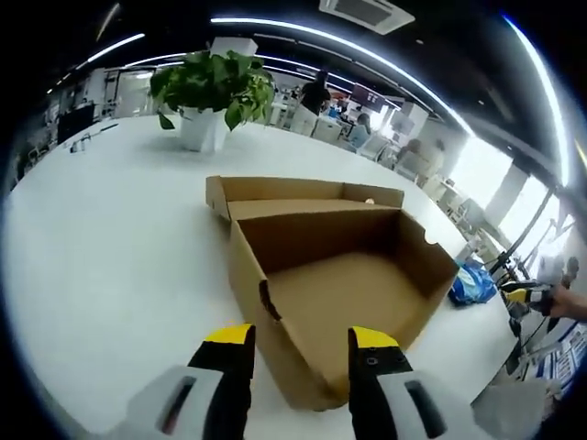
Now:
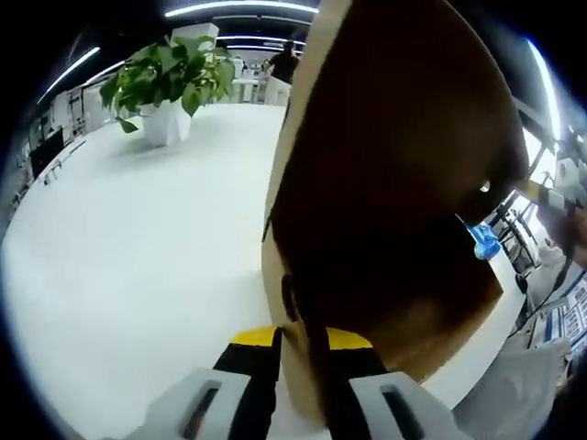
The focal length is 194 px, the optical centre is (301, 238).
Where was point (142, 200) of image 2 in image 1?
[173, 196]
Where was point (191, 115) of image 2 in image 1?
[231, 129]
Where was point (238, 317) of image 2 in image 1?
hidden
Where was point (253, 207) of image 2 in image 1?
hidden
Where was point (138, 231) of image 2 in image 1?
[167, 224]
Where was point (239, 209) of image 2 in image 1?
hidden
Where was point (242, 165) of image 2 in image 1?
hidden
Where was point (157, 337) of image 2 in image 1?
[171, 323]
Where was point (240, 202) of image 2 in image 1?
hidden
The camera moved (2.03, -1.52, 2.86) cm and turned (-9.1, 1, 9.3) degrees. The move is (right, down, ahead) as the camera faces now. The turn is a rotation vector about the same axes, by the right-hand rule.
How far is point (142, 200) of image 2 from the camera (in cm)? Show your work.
Match in image 1: (173, 196)
Lens distortion: too large to triangulate
Depth by eye ≈ 23.2 cm
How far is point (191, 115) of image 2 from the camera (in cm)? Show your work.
Match in image 1: (231, 129)
Lens distortion: too large to triangulate
Depth by eye ≈ 28.5 cm
